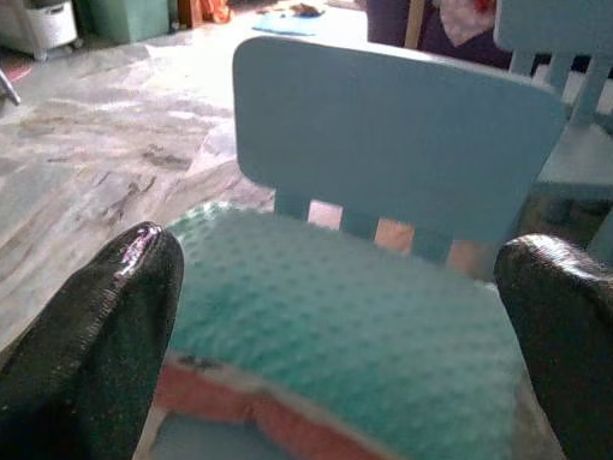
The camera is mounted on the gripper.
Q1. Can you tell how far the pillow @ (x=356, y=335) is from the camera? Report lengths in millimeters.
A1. Roughly 461 mm.

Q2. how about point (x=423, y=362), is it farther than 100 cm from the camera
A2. No

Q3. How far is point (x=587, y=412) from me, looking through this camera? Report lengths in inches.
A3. That's 3.0 in.

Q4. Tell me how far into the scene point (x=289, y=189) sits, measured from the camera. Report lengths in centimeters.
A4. Somewhere near 65.0 cm.

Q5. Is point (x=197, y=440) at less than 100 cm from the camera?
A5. Yes

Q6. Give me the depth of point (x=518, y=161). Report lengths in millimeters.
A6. 537 mm, roughly.

